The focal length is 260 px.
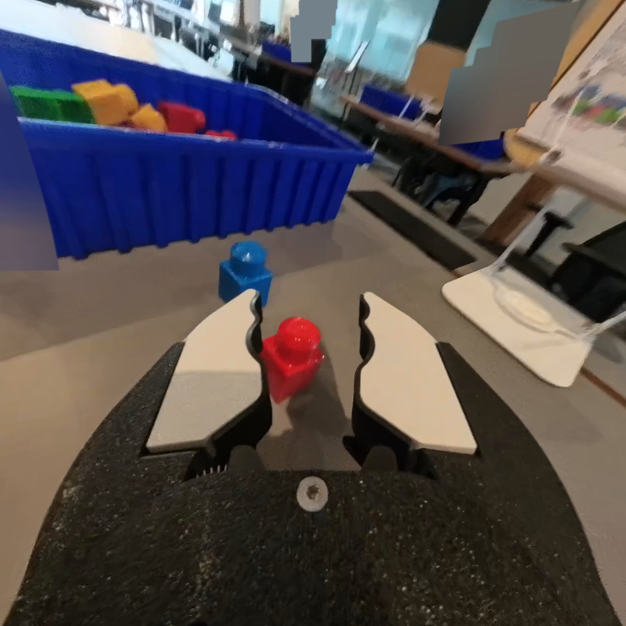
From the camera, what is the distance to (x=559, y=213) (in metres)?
2.759

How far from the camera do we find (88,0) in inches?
66.76

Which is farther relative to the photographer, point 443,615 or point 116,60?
point 116,60

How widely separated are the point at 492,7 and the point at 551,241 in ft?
8.530

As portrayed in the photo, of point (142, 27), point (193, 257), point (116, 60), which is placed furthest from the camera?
point (142, 27)

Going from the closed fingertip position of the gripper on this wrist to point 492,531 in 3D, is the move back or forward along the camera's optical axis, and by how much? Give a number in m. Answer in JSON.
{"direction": "back", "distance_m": 0.099}

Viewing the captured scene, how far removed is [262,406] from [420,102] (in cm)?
236.6

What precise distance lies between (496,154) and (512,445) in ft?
6.895

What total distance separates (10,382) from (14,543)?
3.26 inches

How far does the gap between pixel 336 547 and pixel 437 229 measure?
0.557 m

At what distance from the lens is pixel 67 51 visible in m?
0.296

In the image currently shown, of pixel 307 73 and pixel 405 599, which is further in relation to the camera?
pixel 307 73

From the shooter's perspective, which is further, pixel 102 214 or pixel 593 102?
pixel 593 102

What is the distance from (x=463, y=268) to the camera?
0.419 meters

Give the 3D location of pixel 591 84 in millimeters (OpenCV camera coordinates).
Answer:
(287, -235, 271)

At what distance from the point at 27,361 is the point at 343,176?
1.167 ft

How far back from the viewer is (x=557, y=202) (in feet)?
9.001

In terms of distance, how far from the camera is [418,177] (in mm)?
2117

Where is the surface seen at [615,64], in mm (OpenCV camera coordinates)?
(298, -245, 259)

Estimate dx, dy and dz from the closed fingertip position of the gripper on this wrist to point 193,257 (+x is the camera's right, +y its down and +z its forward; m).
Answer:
(-0.119, -0.046, 0.121)

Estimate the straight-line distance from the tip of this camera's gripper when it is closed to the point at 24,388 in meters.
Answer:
0.171

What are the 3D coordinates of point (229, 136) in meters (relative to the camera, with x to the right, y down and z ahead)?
(-0.134, -0.283, 0.419)

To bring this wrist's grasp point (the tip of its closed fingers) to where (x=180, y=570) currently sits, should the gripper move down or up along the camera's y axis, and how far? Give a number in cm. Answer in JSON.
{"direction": "down", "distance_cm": 4.9}

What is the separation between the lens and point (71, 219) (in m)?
0.201

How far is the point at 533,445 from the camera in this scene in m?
0.060

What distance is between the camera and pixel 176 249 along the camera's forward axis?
0.264 m

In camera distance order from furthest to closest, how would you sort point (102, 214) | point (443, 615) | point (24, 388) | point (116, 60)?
point (116, 60), point (102, 214), point (24, 388), point (443, 615)
